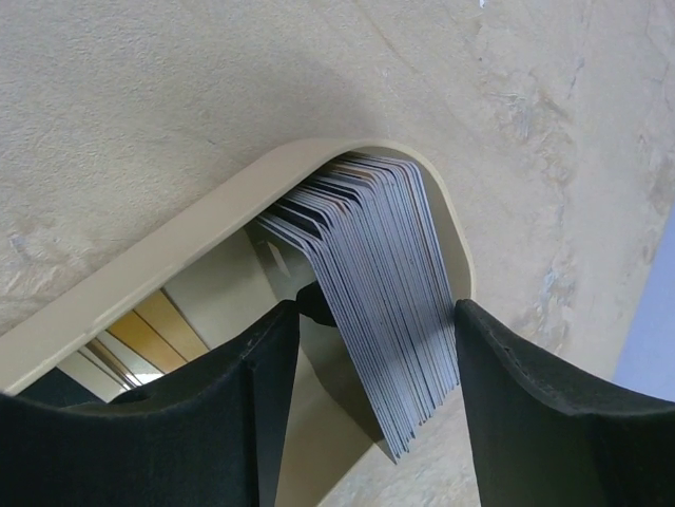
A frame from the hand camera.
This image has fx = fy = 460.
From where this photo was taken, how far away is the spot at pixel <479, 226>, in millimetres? About 234 mm.
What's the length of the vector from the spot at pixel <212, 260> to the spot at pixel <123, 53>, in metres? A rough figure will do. Roughly 0.07 m.
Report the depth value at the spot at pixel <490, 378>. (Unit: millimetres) Approximately 96 mm.
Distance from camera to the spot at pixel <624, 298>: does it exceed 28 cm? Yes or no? Yes
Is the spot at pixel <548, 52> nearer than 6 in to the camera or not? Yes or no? No
